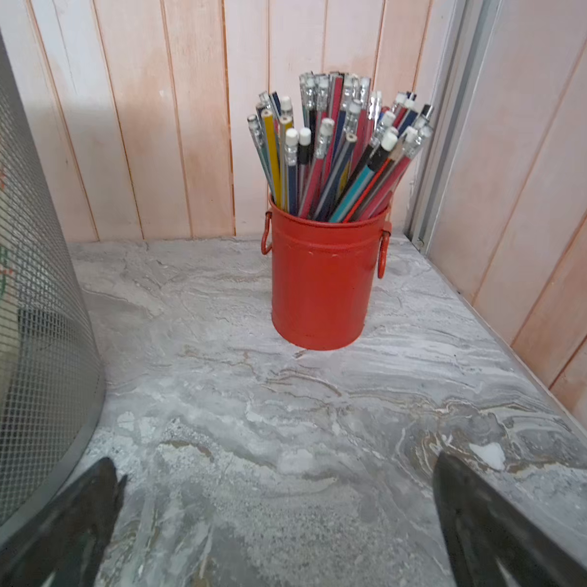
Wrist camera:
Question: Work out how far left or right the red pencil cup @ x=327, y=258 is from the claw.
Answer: right by 0.033 metres

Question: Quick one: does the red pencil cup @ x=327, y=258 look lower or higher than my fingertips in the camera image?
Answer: higher

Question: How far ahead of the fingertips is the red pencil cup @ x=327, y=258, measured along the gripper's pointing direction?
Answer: 0.169 metres

